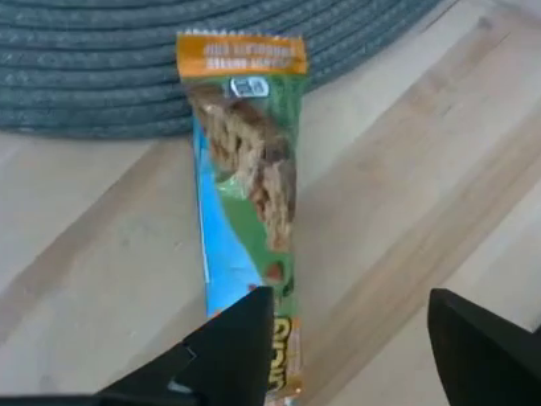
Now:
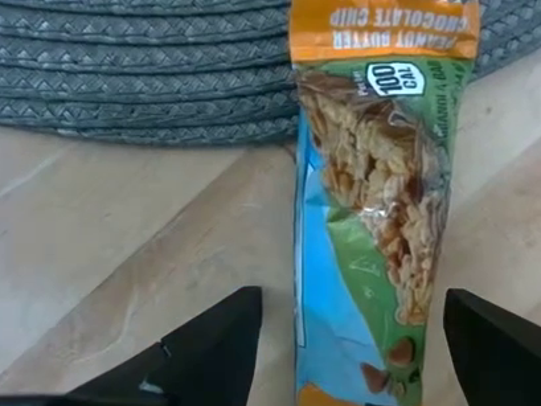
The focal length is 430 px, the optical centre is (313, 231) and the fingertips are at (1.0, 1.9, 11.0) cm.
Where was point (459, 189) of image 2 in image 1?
[315, 165]
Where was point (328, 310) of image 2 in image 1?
[222, 250]
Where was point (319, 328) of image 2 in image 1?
[218, 264]
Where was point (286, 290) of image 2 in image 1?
[195, 240]
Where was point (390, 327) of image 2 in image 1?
[264, 254]
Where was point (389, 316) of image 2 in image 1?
[262, 247]
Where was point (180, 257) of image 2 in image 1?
[113, 221]
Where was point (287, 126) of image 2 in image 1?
[186, 122]
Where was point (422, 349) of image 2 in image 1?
[291, 271]
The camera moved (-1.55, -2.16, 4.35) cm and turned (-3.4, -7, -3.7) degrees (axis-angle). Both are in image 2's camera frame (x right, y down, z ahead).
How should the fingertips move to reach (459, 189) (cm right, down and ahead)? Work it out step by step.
In image 1: (315, 165)
Lens distortion: small
Corrected for the turn = (315, 165) rotated by (3.4, 7, 3.7) degrees = (373, 140)
Disparity in x = 373 - 459 = -86 px
Pixels from centre = 373 - 313 = 60 px
Depth = (focal length * move right - pixels from centre * move ahead) / disparity = (430 * (-1.55) - 60 * 4.35) / (-86) = (-666.5 - 261) / (-86) = -927.5 / (-86) = 10.8 cm
Right of the camera = (x - centre x) * depth / focal length = (459 - 313) * 10.8 / 430 = 3.7 cm
Down from the camera = (y - centre y) * depth / focal length = (189 - 231) * 10.8 / 430 = -1.1 cm
From the fingertips = (right, down, depth) - fingertips = (3.7, -1.1, 10.8) - (1.0, 1.9, 11.0) = (2.7, -3.0, -0.2) cm
Would closing now pinch that exact spot? no
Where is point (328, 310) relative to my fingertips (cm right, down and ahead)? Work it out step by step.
In image 1: (222, 250)
Lens distortion: small
Corrected for the turn = (222, 250) rotated by (3.4, 7, 3.7) degrees = (276, 220)
Disparity in y = 220 - 310 = -90 px
Pixels from centre = 220 - 231 = -11 px
Depth = (focal length * move down - pixels from centre * move ahead) / disparity = (430 * (-2.16) - (-11) * 4.35) / (-90) = (-928.8 - (-47.85)) / (-90) = -880.95 / (-90) = 9.8 cm
Right of the camera = (x - centre x) * depth / focal length = (328 - 313) * 9.8 / 430 = 0.3 cm
Down from the camera = (y - centre y) * depth / focal length = (310 - 231) * 9.8 / 430 = 1.8 cm
From the fingertips = (right, down, depth) - fingertips = (0.3, 1.8, 9.8) - (1.0, 1.9, 11.0) = (-0.7, -0.1, -1.2) cm
Would closing now pinch that exact spot? yes
